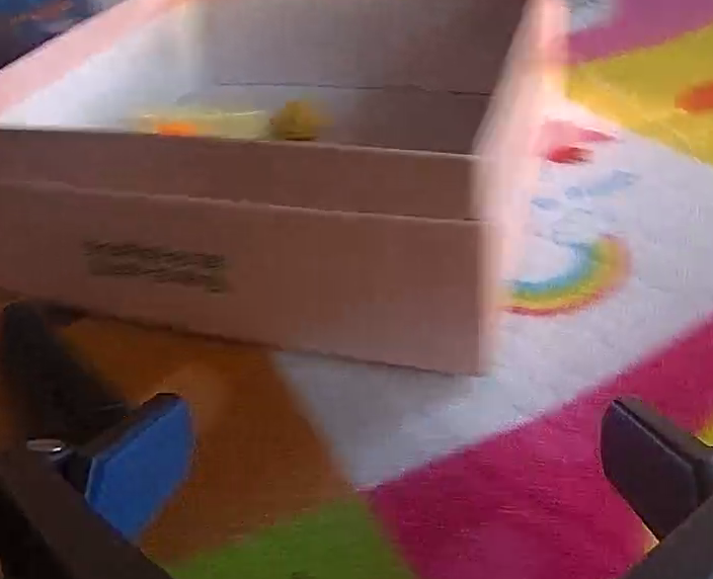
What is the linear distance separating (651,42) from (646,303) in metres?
0.26

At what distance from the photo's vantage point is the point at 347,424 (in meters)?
0.20

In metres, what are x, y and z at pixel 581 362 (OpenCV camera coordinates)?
(0.065, 0.022, 0.212)

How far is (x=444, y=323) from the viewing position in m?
0.21

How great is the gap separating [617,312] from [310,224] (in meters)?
0.10

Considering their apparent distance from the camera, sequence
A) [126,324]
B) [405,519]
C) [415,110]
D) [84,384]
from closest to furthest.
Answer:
[405,519], [84,384], [126,324], [415,110]

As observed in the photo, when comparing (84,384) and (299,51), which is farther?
(299,51)

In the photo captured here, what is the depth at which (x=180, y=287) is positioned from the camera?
22.5 cm

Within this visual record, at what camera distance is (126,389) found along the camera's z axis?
21.9 cm

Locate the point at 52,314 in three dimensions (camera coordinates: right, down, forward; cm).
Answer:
(-10.6, 1.0, 24.8)

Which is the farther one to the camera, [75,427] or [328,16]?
[328,16]

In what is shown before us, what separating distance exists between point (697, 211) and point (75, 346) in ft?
0.74

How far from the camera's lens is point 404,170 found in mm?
187

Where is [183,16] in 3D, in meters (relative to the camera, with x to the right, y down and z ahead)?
(-0.094, -0.144, 0.378)

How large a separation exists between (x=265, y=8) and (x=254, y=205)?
8.25 inches

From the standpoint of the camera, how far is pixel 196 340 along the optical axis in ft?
0.77

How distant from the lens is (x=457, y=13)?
34.0 cm

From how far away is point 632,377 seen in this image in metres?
0.20

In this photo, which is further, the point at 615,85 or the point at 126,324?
the point at 615,85

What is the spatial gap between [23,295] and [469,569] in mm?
178

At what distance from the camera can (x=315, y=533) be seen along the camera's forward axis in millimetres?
175

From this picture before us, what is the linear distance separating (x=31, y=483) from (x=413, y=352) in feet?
0.47

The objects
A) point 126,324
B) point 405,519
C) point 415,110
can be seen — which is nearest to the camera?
point 405,519
